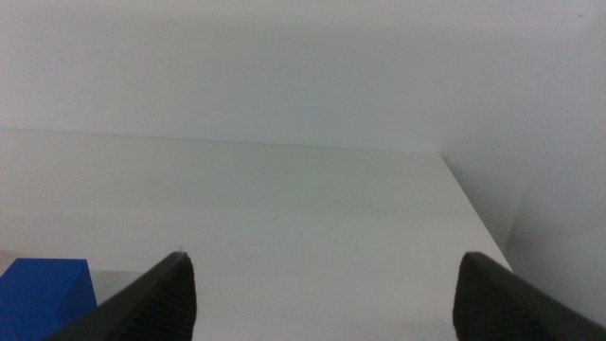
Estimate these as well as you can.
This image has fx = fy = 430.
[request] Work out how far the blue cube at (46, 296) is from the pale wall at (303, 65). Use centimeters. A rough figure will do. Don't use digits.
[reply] forty-three centimetres
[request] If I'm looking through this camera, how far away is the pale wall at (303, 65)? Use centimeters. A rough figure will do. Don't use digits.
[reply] sixty centimetres
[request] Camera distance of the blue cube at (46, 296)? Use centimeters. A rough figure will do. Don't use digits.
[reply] twenty-eight centimetres
